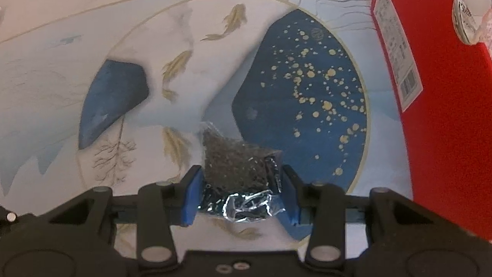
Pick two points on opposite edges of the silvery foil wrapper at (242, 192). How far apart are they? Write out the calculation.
True span ~ 4.0 cm
Edge pixels: (241, 222), (244, 142)
Span in the image = sqrt((244 - 241)**2 + (222 - 142)**2) = 80 px
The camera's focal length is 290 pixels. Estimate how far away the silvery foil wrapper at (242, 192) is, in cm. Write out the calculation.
Depth = focal length * true span / span in the image = 290 * 4.0 / 80 = 14.5 cm
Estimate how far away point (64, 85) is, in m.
0.255
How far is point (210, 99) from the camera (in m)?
0.222
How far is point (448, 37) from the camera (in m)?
0.117
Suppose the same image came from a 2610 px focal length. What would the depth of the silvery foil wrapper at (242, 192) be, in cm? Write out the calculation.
Depth = focal length * true span / span in the image = 2610 * 4.0 / 80 = 130.5 cm
